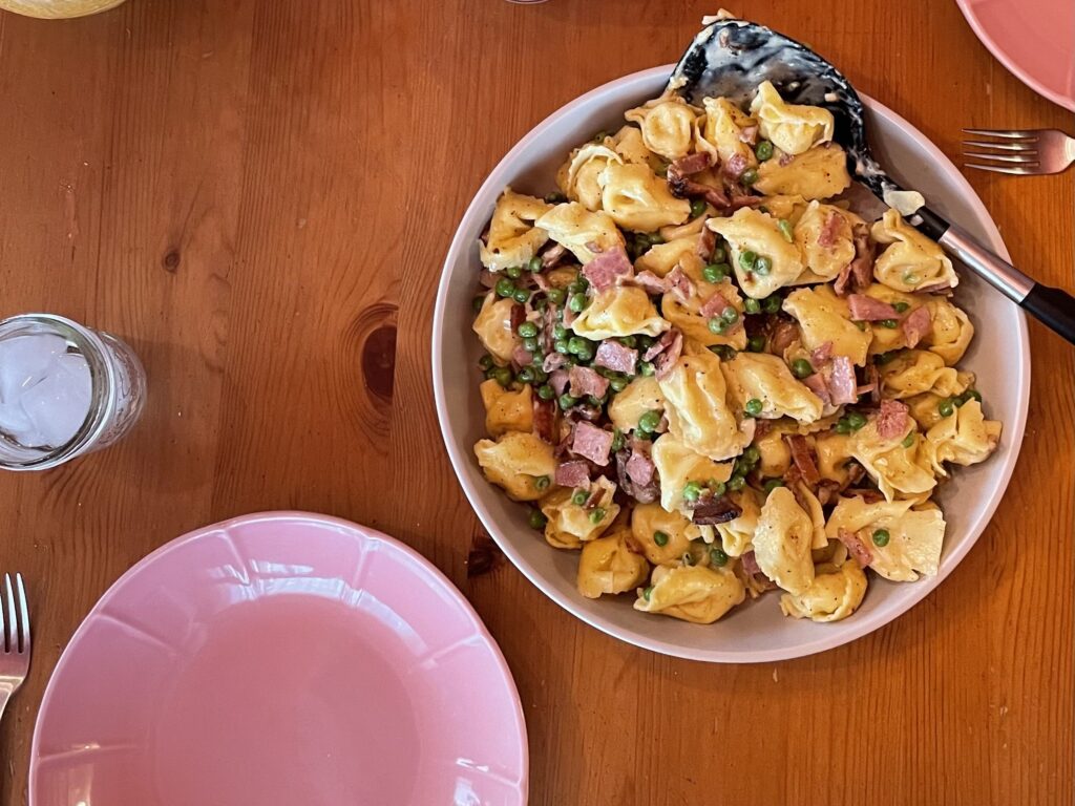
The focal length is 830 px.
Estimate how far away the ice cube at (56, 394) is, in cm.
46.4
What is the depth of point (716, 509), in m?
0.441
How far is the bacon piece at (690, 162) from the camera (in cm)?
45.1
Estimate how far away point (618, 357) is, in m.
0.440
